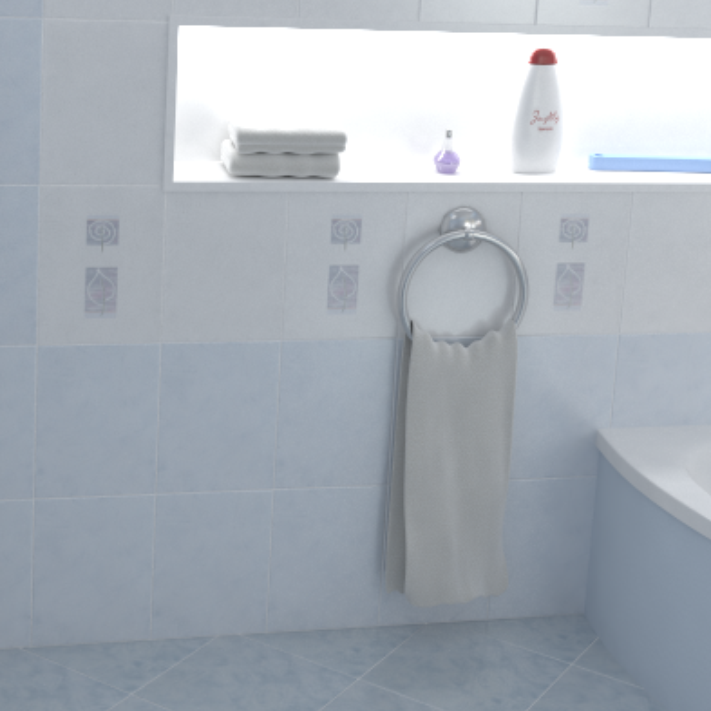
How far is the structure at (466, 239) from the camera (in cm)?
339.6
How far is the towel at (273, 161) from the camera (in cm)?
337.4
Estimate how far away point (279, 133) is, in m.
3.34
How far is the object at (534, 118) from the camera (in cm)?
349.5
